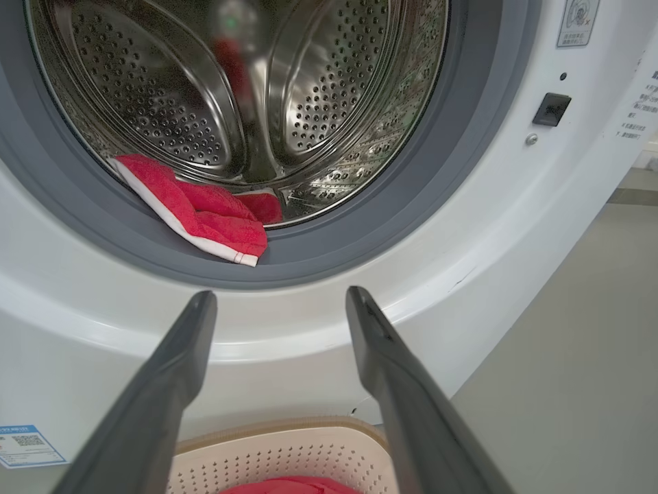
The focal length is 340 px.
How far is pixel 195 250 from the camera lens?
0.843 feet

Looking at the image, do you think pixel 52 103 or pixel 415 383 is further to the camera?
pixel 52 103

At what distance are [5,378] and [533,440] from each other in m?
0.675

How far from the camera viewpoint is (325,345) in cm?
33.0

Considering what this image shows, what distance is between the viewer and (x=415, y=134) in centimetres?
28.4

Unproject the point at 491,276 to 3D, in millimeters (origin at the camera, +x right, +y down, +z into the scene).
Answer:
(147, 27, 325)

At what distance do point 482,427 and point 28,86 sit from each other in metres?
0.658

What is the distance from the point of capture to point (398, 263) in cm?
30.9

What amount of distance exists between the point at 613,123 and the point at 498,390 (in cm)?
48.7

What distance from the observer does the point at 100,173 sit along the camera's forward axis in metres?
0.235

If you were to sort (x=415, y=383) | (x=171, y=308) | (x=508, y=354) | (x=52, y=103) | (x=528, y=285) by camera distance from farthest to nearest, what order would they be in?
(x=508, y=354) > (x=528, y=285) > (x=171, y=308) > (x=52, y=103) > (x=415, y=383)

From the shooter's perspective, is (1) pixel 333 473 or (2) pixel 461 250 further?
(1) pixel 333 473

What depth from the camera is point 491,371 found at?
2.054 ft

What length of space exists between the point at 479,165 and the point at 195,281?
0.238 m

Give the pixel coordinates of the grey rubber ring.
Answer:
(332, 247)

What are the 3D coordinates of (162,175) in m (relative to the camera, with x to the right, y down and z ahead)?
(-0.140, -0.059, 0.266)

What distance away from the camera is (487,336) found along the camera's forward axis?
400mm

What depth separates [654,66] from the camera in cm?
22.6
